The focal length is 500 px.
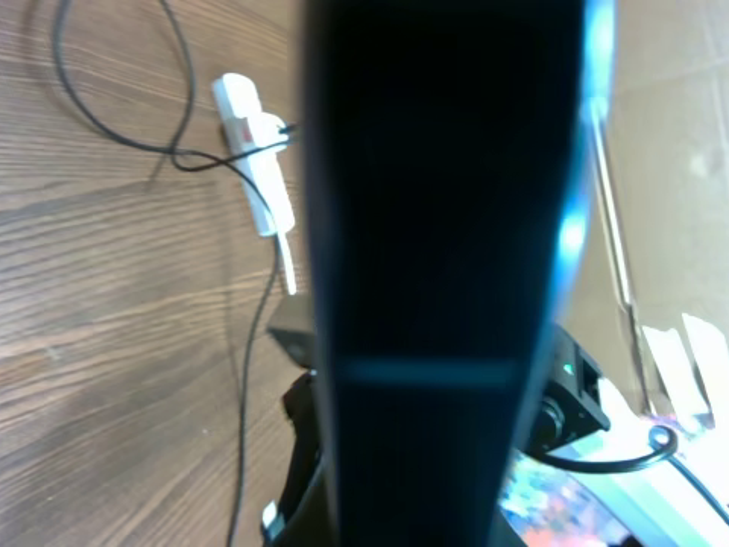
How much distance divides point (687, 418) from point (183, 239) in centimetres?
94.9

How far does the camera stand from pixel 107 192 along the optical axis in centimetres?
45.8

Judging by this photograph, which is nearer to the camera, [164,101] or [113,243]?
[113,243]

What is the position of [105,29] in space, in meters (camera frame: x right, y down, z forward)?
(-0.253, -0.238, 0.490)

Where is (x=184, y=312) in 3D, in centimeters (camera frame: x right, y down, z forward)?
(-18.4, 4.0, 51.5)

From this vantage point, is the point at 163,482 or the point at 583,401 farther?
the point at 163,482

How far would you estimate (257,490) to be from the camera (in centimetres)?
56.2

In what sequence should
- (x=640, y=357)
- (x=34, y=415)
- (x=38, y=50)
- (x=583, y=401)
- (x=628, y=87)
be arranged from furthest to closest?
1. (x=640, y=357)
2. (x=628, y=87)
3. (x=38, y=50)
4. (x=34, y=415)
5. (x=583, y=401)

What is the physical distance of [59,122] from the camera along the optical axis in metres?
0.43

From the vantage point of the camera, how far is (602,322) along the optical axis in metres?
0.93

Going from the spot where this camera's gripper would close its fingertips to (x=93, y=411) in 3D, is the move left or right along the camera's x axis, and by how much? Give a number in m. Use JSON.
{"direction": "left", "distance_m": 0.223}

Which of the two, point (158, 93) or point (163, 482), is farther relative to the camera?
point (158, 93)

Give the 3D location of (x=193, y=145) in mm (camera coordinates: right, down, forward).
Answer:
(-194, -147, 572)

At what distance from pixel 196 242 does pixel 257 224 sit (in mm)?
114

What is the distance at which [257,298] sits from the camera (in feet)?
2.06

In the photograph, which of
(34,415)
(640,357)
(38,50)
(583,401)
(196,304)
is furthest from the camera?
(640,357)

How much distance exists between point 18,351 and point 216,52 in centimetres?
44.2

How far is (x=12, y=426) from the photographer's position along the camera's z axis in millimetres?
356

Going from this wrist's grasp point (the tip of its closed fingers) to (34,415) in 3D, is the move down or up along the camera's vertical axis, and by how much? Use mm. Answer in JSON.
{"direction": "down", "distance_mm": 70}

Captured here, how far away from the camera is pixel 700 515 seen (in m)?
0.35

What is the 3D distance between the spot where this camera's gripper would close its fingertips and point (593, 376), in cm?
29.7

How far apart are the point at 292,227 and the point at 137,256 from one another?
28.2 cm

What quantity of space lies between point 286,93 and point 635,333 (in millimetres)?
763

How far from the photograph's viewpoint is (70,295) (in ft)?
1.34

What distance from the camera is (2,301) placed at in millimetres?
364

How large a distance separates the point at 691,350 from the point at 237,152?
0.86 meters

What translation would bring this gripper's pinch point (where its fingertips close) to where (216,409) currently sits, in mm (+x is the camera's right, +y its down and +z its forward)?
(-160, 110, 435)
